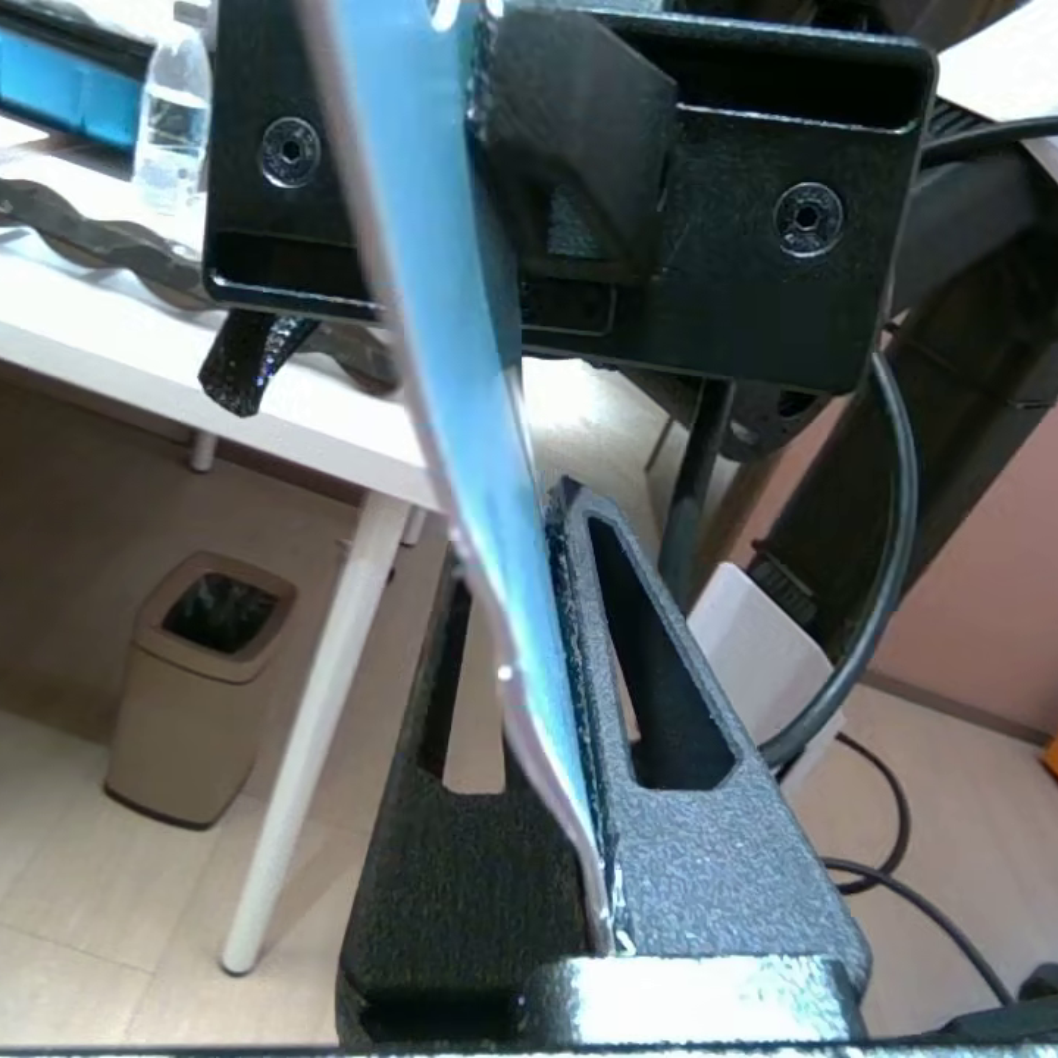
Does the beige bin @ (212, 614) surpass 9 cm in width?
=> yes
